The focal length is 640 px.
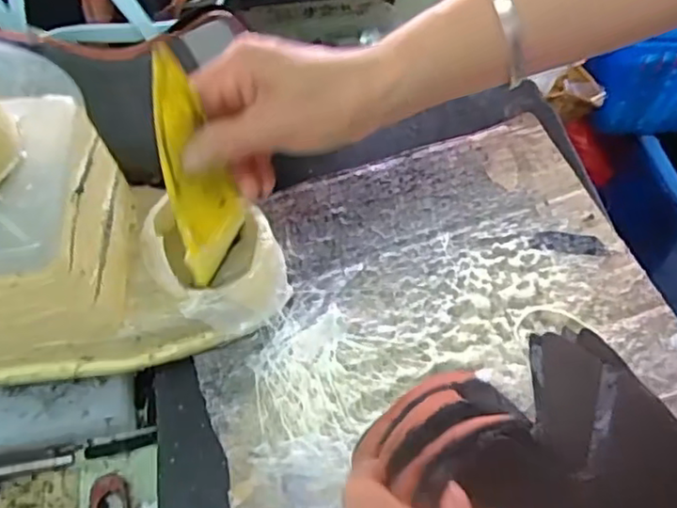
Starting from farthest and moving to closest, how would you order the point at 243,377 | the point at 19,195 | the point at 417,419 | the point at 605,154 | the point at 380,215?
the point at 605,154 > the point at 380,215 > the point at 243,377 > the point at 417,419 > the point at 19,195

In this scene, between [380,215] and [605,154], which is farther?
[605,154]

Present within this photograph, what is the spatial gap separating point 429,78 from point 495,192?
135 millimetres

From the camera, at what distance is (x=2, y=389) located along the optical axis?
0.38 meters

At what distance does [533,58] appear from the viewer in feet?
1.08

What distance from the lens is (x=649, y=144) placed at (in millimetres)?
828

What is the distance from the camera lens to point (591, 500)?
31.1 cm

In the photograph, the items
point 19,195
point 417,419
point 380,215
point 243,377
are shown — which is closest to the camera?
point 19,195

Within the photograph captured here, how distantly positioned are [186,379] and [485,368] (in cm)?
17.3

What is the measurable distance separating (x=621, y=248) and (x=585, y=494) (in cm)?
16.2

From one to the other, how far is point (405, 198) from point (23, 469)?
0.949 feet

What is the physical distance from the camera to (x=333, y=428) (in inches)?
13.82

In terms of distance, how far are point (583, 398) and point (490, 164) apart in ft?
0.58

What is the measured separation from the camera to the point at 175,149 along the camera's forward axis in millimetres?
315

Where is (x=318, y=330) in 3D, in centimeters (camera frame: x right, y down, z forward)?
(-1.2, 4.5, 38.0)

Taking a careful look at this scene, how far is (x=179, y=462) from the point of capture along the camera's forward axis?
354mm

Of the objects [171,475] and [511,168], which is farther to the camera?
[511,168]

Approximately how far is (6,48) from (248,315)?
21.7 centimetres

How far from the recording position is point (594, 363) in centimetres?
34.9

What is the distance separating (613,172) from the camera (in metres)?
0.97

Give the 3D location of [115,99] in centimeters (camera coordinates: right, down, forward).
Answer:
(-13.9, -9.6, 40.0)

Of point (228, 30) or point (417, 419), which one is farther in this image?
point (228, 30)

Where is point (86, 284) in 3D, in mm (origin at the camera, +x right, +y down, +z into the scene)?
(-123, 15, 315)
